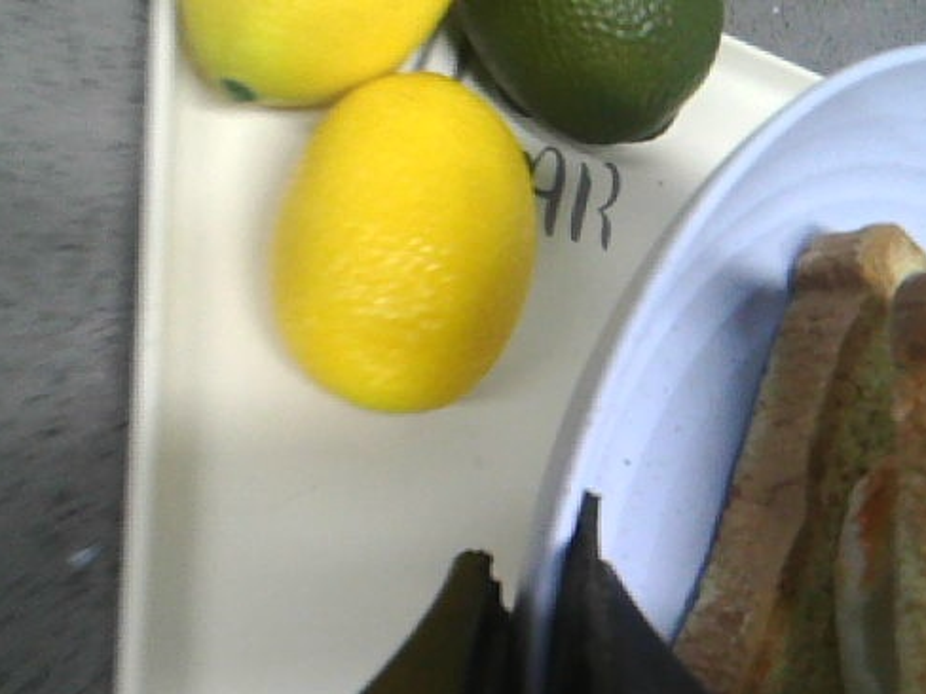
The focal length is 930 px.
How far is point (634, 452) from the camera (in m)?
0.164
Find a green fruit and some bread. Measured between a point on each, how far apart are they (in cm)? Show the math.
Green fruit: pixel (606, 71), depth ≈ 24.3 cm
Bread: pixel (758, 636), depth ≈ 16.0 cm
Offset across the image ≈ 12.9 cm
Depth offset = 24.3 - 16.0 = 8.3 cm
Straight-line distance = √(offset across the image² + depth offset²) = √(12.9² + 8.3²) = 15.3 cm
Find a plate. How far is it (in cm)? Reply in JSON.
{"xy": [298, 520], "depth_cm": 22.0}
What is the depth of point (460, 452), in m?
0.251
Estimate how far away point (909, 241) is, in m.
0.184
